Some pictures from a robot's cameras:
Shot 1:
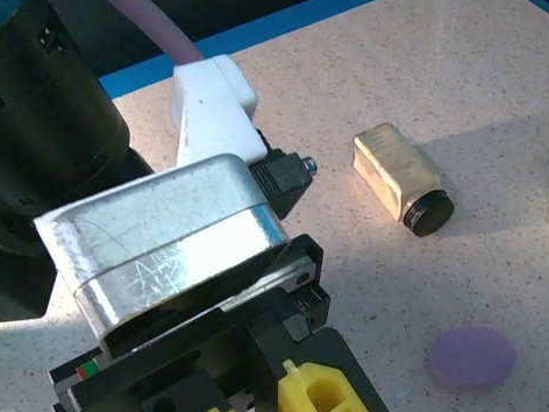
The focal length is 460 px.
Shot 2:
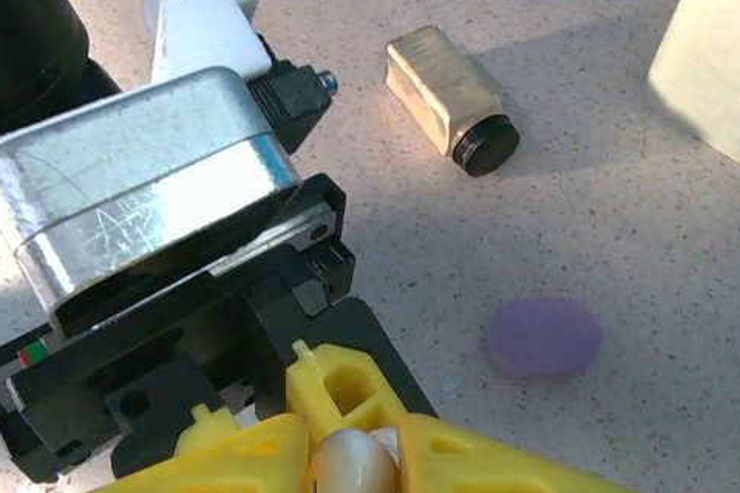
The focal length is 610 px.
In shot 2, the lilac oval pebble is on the right.
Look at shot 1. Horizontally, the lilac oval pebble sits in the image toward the right.
